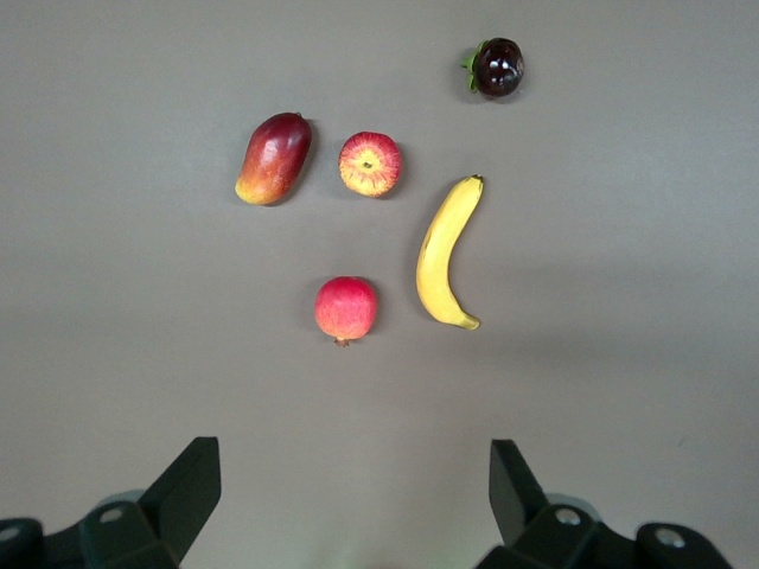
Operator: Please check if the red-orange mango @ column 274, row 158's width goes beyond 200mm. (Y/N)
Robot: N
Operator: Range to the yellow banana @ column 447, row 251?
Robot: ~557mm
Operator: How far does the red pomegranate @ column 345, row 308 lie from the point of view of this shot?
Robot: ~544mm
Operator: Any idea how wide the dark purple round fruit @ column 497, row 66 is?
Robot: ~57mm
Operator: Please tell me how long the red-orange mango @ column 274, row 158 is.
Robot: ~113mm
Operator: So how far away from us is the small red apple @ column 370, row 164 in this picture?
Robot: ~517mm
